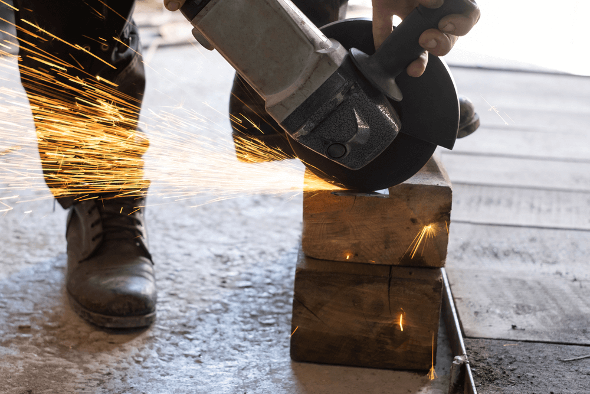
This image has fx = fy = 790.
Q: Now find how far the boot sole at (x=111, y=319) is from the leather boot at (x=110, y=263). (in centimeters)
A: 8.6 centimetres or so.
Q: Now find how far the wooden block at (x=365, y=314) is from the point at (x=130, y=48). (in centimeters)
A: 48.5 centimetres or so.
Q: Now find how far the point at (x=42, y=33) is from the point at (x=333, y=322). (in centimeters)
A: 52.4 centimetres or so.
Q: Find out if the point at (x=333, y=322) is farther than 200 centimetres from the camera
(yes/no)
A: no
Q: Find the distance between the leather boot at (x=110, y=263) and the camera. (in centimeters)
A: Estimated at 108.7 centimetres.
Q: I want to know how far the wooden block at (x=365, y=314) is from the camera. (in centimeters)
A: It's roughly 96.1 centimetres from the lens.
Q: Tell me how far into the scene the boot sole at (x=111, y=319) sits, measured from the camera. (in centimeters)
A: Looks like 103.6 centimetres.
